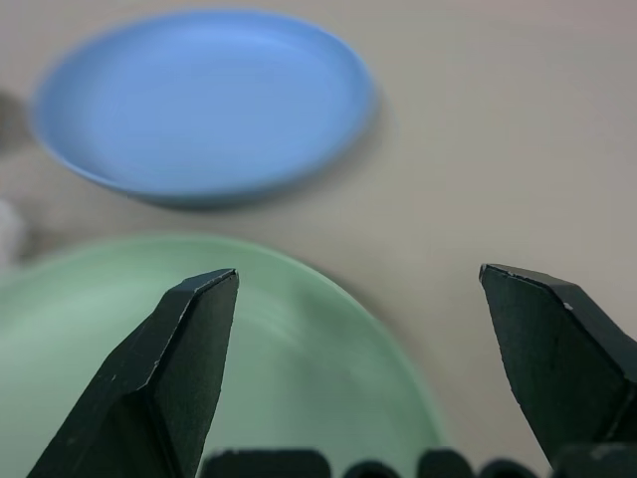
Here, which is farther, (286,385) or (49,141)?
(49,141)

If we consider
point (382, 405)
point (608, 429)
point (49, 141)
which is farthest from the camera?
point (49, 141)

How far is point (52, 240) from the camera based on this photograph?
172mm

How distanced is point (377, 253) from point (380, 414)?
66 millimetres

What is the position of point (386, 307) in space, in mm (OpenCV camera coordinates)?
(29, 27, 155)

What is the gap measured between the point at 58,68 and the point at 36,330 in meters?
0.157

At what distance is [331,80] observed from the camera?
0.256 metres

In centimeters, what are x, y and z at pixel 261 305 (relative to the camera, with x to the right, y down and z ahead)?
(-2.0, 2.6, 15.3)

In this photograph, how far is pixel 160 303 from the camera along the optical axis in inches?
3.00

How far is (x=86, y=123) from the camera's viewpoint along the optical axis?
0.698 feet

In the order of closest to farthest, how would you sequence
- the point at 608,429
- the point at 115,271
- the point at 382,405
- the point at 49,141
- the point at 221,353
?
the point at 608,429
the point at 221,353
the point at 382,405
the point at 115,271
the point at 49,141

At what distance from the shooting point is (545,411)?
76mm

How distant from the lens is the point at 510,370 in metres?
0.089

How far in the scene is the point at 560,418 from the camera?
0.235 feet

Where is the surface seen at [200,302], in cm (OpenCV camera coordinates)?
(-2.2, 1.2, 7.7)

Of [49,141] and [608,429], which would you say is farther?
[49,141]

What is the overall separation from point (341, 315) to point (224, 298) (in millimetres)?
68

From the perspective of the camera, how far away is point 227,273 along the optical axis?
0.316ft

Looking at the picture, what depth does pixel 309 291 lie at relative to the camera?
6.11 inches

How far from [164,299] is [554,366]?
0.076 meters

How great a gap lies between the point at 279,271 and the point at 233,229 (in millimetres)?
34

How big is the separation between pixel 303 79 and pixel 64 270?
0.185 m
